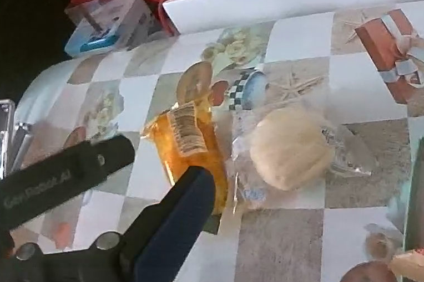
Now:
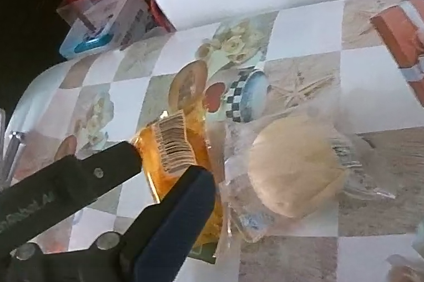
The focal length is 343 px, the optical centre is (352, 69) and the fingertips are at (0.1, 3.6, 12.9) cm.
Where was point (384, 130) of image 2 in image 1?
[364, 121]
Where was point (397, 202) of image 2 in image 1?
[373, 180]
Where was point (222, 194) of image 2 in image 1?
[229, 171]
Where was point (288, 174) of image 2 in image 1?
[285, 151]
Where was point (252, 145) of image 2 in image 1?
[257, 127]
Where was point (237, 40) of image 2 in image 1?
[239, 45]
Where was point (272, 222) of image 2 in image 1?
[269, 194]
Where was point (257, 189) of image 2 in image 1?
[258, 164]
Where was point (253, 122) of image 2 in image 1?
[257, 110]
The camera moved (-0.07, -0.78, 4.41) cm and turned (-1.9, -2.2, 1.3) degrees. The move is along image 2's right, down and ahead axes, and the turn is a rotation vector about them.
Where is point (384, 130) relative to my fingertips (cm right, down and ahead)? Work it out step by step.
In image 1: (364, 121)
Lens distortion: small
With the camera's turn undone = (364, 121) rotated by (1.9, 2.2, -1.3) degrees = (378, 109)
Parallax in y = 109 - 130 = -21 px
Pixels from centre = 109 - 69 = 40 px
Depth = (focal length * move down - pixels from centre * move ahead) / parallax = (343 * (-0.78) - 40 * 4.41) / (-21) = (-267.54 - 176.4) / (-21) = -443.94 / (-21) = 21.1 cm
Right of the camera = (x - centre x) * depth / focal length = (384 - 352) * 21.1 / 343 = 2.0 cm
Down from the camera = (y - centre y) * depth / focal length = (130 - 69) * 21.1 / 343 = 3.8 cm
Offset = (right, down, depth) - fingertips = (2.0, 3.8, 21.1) - (0.1, 3.6, 12.9) = (1.9, 0.2, 8.2) cm
Between the fingers? no
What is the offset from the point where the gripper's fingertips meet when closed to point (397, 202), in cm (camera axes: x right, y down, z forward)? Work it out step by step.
In image 1: (373, 180)
Lens distortion: too large to triangulate
Depth ≈ 18.4 cm
Right of the camera ≈ 2.5 cm
Down from the camera ≈ 7.6 cm
Offset = (right, down, depth) - fingertips = (2.5, 7.6, 18.4) - (0.1, 3.6, 12.9) = (2.4, 4.0, 5.5) cm
Between the fingers? no
